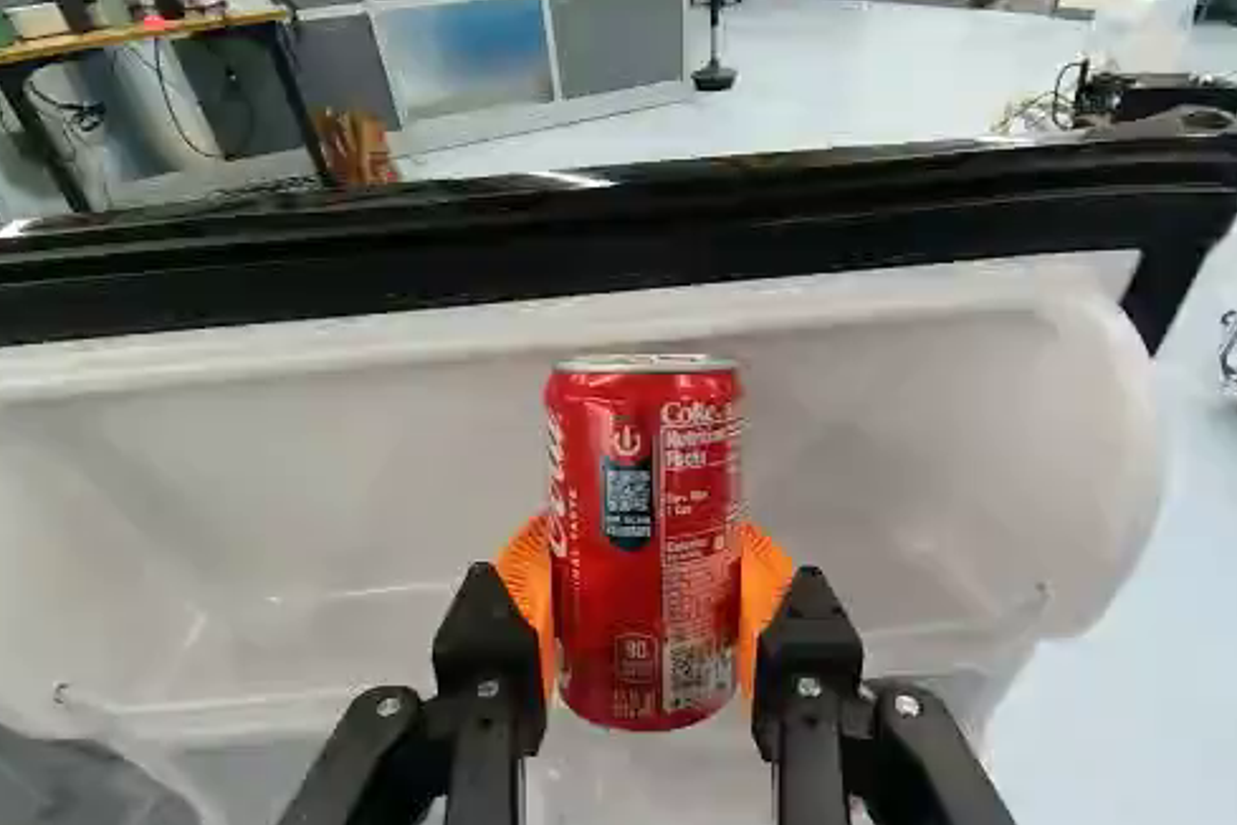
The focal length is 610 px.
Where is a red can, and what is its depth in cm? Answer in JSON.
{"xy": [643, 428], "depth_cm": 15.5}
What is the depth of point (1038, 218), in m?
0.19
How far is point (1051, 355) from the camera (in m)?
0.20
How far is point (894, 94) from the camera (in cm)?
362.5
